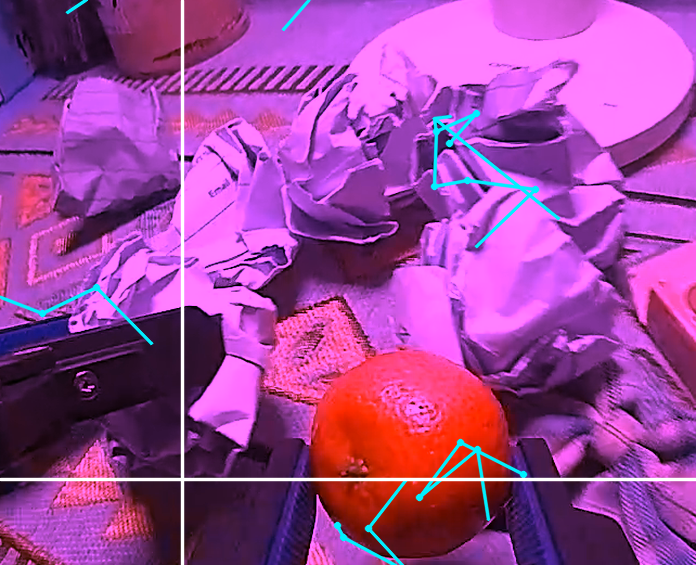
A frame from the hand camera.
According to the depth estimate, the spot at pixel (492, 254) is 14.8 cm from the camera.
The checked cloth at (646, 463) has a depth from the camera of 14.0 cm.
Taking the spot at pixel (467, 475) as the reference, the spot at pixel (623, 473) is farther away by 3.6 cm.
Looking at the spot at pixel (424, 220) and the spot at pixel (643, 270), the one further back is the spot at pixel (424, 220).
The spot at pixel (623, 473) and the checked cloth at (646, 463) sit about 0.6 cm from each other.
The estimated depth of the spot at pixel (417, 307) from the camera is 15.9 cm.
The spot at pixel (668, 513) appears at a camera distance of 13.2 cm.
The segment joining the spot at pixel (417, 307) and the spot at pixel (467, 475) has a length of 6.0 cm.
